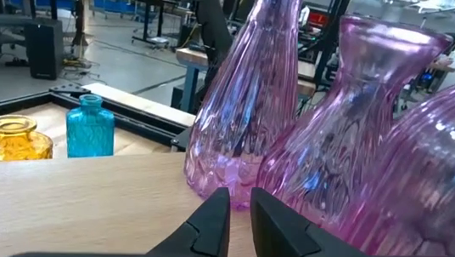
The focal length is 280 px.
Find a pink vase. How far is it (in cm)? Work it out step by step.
Pixel: (245, 114)
Endpoints: (202, 196), (297, 15)
Span in the image = sqrt((297 - 202)^2 + (196 - 15)^2) = 204 px
Physical span: about 11.4 cm
Depth = focal length * physical span / span in the image = 280 * 11.4 / 204 = 15.6 cm
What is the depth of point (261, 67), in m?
0.145
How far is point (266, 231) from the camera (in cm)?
8.2
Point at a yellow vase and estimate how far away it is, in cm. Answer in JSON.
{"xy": [14, 142], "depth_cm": 29.0}
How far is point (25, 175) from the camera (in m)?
0.156
